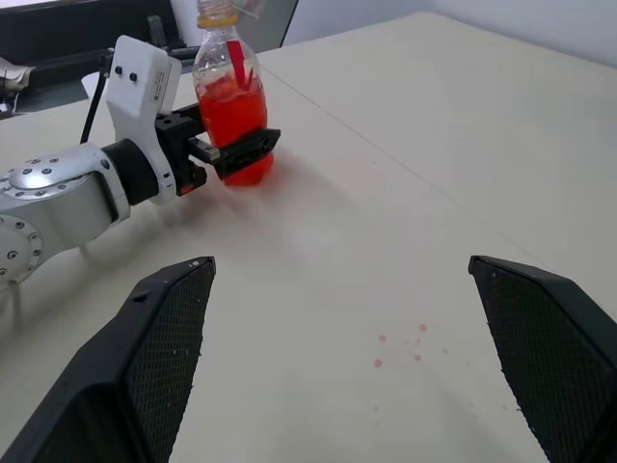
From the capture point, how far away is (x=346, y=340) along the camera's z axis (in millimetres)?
251

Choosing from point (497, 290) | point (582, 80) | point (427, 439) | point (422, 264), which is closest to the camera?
point (497, 290)

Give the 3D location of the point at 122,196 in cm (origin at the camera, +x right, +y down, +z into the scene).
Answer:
(-13.0, -2.4, 27.3)

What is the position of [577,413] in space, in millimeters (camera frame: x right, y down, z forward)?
(47, 31, 64)

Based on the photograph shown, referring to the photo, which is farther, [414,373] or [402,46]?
[402,46]

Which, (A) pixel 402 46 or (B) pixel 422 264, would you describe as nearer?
(B) pixel 422 264

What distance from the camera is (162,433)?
0.07 meters

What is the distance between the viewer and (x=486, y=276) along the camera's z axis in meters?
0.10

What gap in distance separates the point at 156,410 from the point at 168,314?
17mm

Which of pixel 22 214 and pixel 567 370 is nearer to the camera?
pixel 567 370

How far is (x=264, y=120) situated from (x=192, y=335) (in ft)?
0.90

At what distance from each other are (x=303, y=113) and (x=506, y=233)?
0.28m

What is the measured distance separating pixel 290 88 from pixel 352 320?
1.252ft

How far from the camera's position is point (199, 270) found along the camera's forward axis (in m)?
0.09

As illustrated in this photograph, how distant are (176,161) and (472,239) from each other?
9.60 inches

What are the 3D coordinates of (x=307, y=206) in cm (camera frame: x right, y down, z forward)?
(0.3, -2.1, 34.9)

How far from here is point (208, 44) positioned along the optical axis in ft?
0.96

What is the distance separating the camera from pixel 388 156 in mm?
402

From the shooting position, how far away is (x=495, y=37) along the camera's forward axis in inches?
25.43

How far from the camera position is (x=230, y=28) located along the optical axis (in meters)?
0.29

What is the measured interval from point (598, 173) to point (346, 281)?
0.922 feet

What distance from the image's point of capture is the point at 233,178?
1.198ft

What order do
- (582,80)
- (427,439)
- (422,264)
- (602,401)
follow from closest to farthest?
(602,401), (427,439), (422,264), (582,80)
